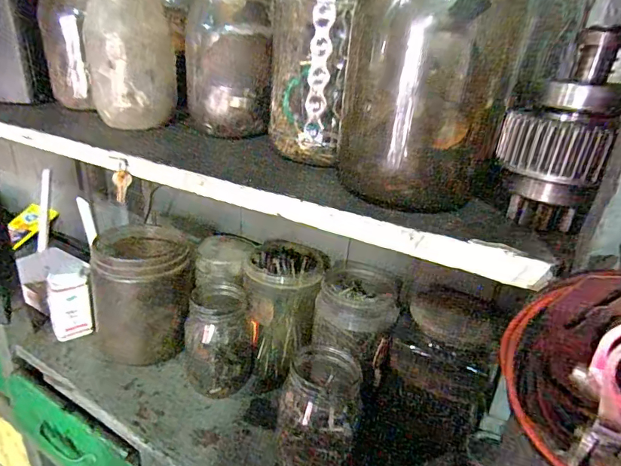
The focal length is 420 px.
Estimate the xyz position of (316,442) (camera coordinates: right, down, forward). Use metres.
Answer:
(0.004, 0.204, 0.412)

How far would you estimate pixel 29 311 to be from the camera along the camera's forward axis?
57.1 cm

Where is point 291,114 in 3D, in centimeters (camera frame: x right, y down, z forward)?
(-1.5, -8.6, 30.7)

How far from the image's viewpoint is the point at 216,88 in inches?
13.82

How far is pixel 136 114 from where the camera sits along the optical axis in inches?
14.53

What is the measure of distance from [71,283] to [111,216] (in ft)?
0.506

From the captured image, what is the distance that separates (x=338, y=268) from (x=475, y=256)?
13.41 inches

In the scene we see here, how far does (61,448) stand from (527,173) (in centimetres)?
60.3

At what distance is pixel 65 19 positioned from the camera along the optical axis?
40.3cm

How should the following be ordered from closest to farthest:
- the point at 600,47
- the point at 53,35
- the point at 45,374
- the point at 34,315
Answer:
1. the point at 600,47
2. the point at 53,35
3. the point at 45,374
4. the point at 34,315

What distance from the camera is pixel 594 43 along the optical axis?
0.211 m

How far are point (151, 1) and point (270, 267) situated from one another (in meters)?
0.319

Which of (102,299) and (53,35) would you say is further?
(102,299)

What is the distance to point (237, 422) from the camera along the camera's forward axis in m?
0.481

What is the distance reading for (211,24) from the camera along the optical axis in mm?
337

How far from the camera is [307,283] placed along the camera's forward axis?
1.742 ft

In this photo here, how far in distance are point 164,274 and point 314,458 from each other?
27.5 cm

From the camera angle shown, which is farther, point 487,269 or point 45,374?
point 45,374

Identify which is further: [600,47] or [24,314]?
[24,314]

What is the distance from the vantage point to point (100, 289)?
1.698ft

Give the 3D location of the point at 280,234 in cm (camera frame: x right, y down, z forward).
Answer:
(-4.5, 0.2, 61.9)

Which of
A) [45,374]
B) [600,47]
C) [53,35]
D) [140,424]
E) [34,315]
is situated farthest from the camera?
[34,315]

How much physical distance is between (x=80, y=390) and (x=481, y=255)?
50.0 centimetres
